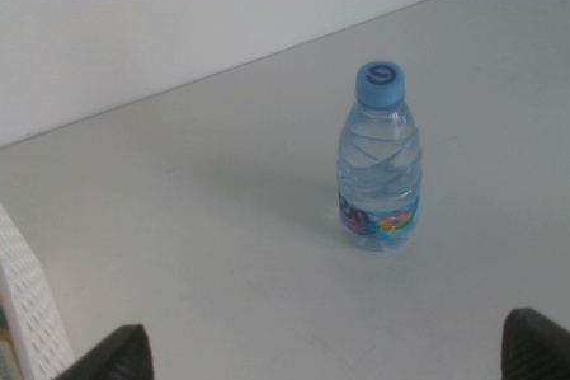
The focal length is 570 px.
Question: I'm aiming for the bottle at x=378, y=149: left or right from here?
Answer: Right, no doubt.

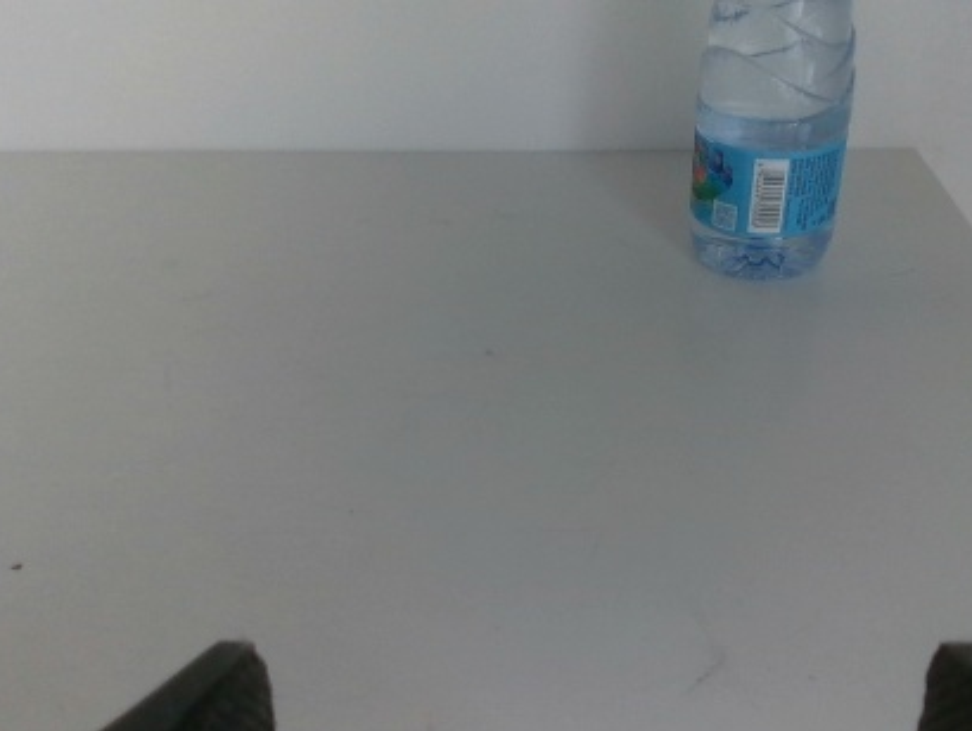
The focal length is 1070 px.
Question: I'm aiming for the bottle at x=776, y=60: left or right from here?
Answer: Right, no doubt.

